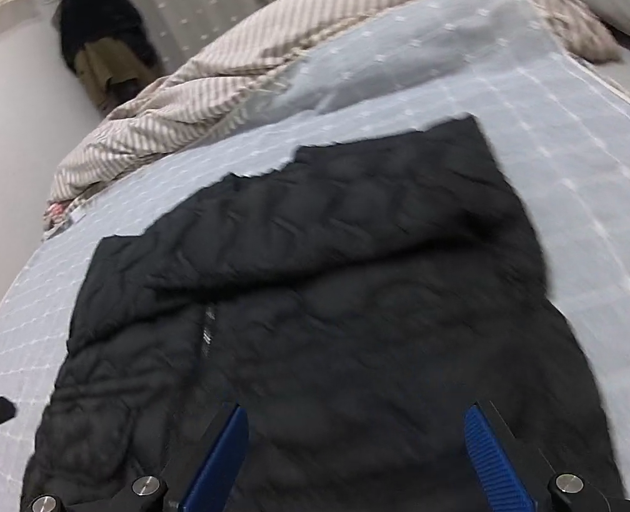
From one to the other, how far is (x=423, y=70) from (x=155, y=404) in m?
0.666

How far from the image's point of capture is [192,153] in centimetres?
91.1

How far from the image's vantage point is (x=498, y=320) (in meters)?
0.224

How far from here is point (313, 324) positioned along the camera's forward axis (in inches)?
12.17

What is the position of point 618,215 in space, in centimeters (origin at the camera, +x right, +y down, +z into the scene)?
(26.9, -4.7, 26.7)

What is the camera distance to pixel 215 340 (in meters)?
0.353

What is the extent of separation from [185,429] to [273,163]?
1.554ft

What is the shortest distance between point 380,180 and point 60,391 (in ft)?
1.528

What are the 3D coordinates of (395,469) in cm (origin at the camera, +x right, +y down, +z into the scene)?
(4.1, 11.3, 17.9)

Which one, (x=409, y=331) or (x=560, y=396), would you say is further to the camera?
(x=409, y=331)

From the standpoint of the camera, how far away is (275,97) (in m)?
0.763

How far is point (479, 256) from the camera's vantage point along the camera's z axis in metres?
0.273

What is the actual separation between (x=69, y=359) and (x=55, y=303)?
319mm

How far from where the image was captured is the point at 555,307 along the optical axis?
0.733 ft

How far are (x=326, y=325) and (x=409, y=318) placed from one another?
0.239 ft

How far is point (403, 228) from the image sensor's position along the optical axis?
0.992 feet

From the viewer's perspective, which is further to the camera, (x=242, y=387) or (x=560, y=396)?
(x=242, y=387)

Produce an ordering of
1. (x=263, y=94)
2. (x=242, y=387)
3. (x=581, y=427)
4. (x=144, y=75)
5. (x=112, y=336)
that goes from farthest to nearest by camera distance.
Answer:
(x=144, y=75) → (x=263, y=94) → (x=112, y=336) → (x=242, y=387) → (x=581, y=427)

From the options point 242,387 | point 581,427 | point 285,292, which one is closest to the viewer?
point 581,427

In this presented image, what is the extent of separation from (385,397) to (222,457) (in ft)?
0.490

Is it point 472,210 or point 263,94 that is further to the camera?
point 263,94

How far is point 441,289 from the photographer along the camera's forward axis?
264 mm

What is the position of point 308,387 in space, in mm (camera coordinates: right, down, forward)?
(-5, 88, 248)
